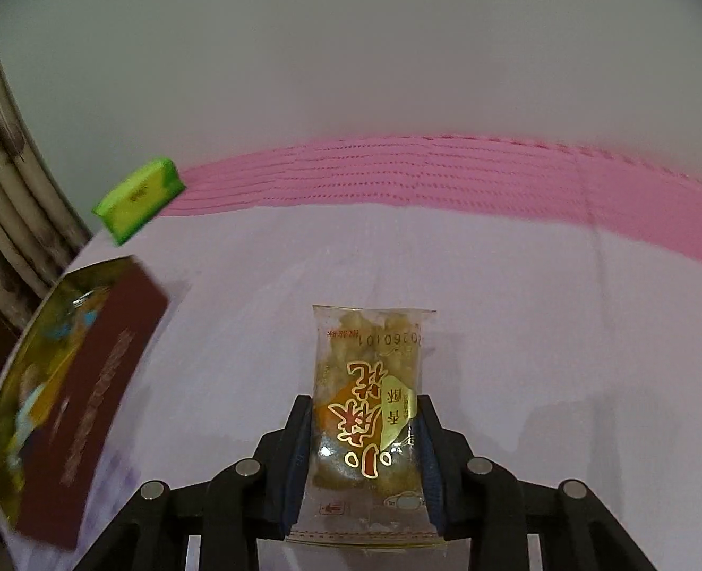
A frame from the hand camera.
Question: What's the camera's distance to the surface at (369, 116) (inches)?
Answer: 13.6 in

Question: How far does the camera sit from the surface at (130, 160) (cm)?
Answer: 52.7 cm

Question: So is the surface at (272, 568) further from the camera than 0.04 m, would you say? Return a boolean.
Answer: true

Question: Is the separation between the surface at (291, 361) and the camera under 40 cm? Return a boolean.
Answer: true

